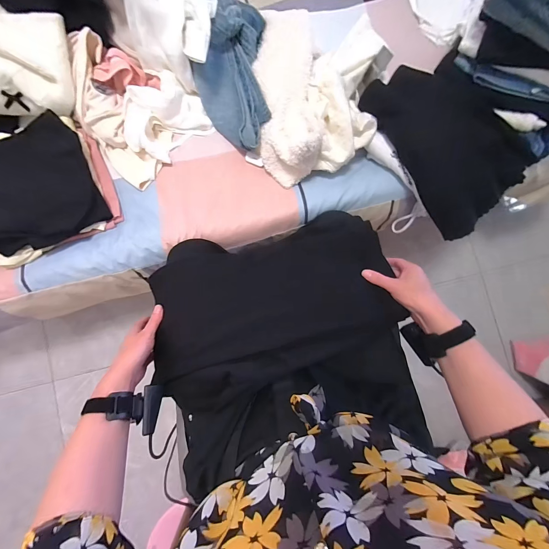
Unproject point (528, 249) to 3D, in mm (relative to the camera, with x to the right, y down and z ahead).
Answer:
(1001, -101, 1052)

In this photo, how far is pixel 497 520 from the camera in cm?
19.5

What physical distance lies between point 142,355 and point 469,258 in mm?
1182

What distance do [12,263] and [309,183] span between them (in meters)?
0.651

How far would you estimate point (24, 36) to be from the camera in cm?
50.8

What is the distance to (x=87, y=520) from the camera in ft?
0.921

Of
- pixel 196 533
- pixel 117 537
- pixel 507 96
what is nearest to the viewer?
pixel 196 533

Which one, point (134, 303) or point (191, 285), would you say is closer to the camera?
point (191, 285)

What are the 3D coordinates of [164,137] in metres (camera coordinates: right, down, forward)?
(-0.258, -0.322, 0.632)

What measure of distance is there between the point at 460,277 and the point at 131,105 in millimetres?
1222

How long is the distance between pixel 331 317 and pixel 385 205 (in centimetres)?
33.0

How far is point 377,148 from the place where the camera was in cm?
60.2

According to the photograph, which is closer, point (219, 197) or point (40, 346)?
point (219, 197)

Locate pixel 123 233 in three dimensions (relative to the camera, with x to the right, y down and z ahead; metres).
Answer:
(-0.329, -0.090, 0.586)

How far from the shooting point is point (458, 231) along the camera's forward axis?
56.0 centimetres

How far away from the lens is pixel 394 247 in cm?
121.2

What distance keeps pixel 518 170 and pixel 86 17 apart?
970 mm

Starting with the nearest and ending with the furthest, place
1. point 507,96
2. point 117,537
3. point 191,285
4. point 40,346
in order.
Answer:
point 117,537
point 191,285
point 507,96
point 40,346

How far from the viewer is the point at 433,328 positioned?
0.393 metres

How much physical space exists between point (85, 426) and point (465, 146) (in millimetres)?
824

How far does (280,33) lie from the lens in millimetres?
587

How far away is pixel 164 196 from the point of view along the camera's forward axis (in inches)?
23.67

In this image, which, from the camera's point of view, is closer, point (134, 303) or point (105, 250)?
point (105, 250)
